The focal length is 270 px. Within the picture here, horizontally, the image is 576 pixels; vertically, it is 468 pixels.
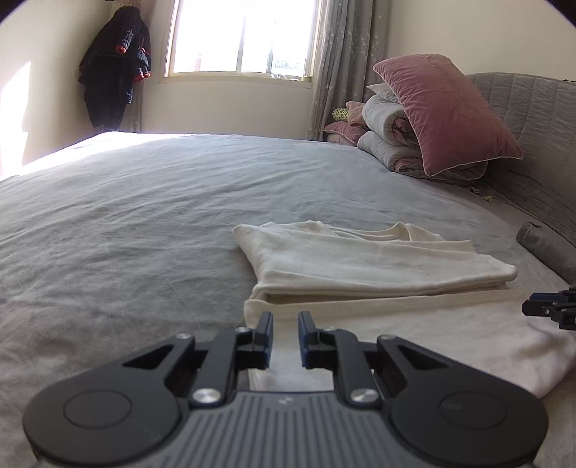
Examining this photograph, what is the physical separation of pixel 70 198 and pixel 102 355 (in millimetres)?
407

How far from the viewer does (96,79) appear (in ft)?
4.500

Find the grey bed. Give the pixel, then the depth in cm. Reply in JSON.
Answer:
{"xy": [144, 202], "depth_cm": 38.7}

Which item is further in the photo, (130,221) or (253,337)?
(130,221)

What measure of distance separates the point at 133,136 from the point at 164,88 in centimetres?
123.2

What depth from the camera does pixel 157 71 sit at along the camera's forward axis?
1826mm

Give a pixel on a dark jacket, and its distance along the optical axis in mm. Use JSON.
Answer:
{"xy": [115, 76], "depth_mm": 1445}

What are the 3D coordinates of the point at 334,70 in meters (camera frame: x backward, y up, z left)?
(-1.903, 1.575, -0.418)

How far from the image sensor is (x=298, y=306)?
20.7 cm

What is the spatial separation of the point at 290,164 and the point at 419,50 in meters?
1.824

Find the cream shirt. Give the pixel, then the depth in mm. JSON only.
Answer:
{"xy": [378, 266], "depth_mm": 278}

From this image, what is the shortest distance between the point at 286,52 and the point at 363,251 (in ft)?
8.485

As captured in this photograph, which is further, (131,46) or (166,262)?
(131,46)

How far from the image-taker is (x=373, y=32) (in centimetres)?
177.4

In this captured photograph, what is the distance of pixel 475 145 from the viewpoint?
2.203 ft

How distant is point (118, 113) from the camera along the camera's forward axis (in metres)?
1.655

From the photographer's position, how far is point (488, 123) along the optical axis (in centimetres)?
63.4

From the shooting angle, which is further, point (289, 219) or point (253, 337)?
point (289, 219)

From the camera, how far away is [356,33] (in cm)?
176.8

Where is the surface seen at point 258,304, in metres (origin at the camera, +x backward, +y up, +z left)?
(-0.200, -0.038, 0.021)
